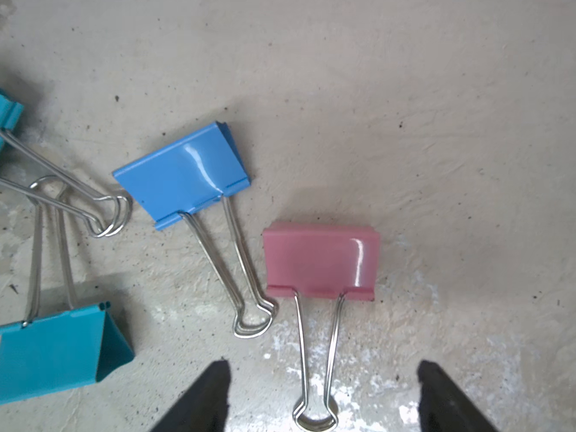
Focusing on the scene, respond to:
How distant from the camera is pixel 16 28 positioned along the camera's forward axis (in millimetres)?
175

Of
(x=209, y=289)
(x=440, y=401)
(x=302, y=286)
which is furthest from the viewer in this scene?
(x=209, y=289)

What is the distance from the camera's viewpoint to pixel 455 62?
14.1 centimetres

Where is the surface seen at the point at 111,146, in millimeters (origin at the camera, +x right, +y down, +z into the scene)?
(-91, -34, 165)

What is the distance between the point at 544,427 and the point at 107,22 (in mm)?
299

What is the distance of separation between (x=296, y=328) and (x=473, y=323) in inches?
3.54

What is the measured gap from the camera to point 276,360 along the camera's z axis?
0.15 m

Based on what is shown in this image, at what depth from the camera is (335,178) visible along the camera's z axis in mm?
148

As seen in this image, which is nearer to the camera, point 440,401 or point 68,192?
point 440,401

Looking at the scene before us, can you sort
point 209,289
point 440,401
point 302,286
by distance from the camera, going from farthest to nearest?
point 209,289 > point 302,286 > point 440,401

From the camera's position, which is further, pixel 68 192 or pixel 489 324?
pixel 68 192

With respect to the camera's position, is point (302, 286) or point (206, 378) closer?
point (206, 378)

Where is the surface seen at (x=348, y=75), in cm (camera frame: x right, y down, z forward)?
(3.3, -6.9, 14.8)

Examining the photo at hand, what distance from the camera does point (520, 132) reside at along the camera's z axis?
135 mm

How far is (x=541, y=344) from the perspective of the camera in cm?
13.1

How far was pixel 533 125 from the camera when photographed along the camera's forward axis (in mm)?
134

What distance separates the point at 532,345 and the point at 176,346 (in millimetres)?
182

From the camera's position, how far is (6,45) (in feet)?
0.57

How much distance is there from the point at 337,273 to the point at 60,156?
6.16 inches

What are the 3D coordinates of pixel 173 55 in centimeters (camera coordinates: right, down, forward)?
(-5.9, -7.9, 16.2)

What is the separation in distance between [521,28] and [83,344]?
10.17 inches

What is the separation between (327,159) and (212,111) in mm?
65

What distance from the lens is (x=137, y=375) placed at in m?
0.16
